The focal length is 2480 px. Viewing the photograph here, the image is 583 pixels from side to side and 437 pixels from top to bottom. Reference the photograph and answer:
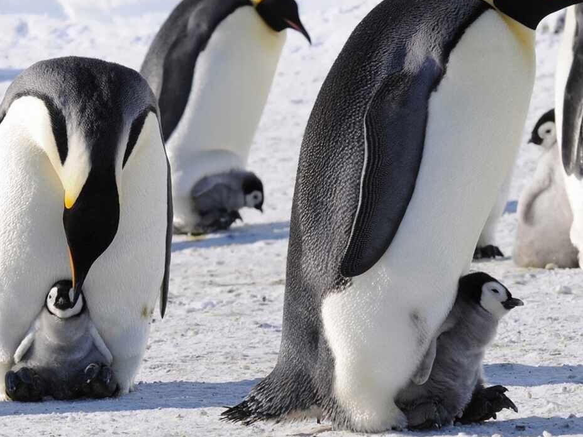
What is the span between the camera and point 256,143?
76.1ft

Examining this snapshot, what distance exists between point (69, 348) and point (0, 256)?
0.34 m

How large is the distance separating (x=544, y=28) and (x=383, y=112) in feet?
84.8

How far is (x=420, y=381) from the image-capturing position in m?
6.01

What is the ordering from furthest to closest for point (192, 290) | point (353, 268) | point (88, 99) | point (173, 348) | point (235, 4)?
point (235, 4), point (192, 290), point (173, 348), point (88, 99), point (353, 268)

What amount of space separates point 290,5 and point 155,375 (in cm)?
891

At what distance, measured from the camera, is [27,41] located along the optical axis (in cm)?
3990

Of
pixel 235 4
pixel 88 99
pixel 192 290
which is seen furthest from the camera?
pixel 235 4

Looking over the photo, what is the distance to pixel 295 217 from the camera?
6.33 meters

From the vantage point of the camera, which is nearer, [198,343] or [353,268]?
[353,268]

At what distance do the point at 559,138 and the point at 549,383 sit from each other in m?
5.31

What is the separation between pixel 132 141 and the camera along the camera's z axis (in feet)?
23.9

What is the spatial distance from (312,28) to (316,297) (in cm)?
3497

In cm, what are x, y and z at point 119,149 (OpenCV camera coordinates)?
(-49, -19, 705)

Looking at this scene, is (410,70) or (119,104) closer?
(410,70)

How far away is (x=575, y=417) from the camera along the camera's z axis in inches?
248

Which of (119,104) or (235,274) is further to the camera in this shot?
(235,274)

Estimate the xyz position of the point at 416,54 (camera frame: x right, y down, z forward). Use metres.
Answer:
(0.31, -0.40, 6.07)

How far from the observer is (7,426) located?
260 inches

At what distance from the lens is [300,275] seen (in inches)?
246

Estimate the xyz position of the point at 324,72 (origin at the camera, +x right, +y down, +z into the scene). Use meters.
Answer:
(0.39, -1.74, 29.50)

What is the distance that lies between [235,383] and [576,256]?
4898mm

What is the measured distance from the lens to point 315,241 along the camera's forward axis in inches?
242
